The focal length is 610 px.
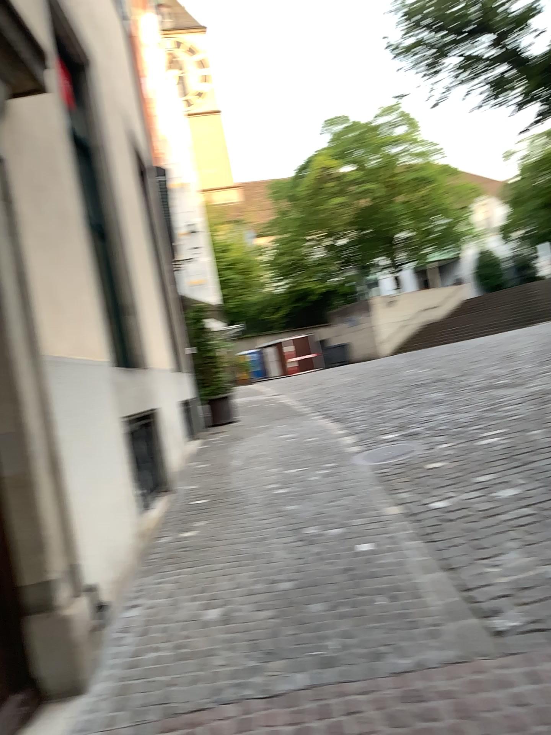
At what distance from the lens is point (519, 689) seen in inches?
86.3

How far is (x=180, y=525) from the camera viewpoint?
4.99 m

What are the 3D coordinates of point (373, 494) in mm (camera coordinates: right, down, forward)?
(760, 1011, 4832)

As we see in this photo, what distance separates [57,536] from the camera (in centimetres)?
284

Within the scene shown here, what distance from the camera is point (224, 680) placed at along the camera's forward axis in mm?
2607

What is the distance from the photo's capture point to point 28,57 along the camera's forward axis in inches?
121

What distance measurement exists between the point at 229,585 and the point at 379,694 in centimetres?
142

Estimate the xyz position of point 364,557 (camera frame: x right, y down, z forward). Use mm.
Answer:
(519, 1131, 3625)

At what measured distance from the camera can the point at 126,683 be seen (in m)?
2.73

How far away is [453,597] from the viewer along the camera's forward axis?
116 inches

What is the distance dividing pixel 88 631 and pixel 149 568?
1.32m

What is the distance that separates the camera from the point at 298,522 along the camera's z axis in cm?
447

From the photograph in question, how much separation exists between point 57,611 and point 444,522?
2378 mm

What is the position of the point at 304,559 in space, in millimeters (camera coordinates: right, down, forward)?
(169, 1188, 3750)

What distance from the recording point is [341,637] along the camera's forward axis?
2.77 meters
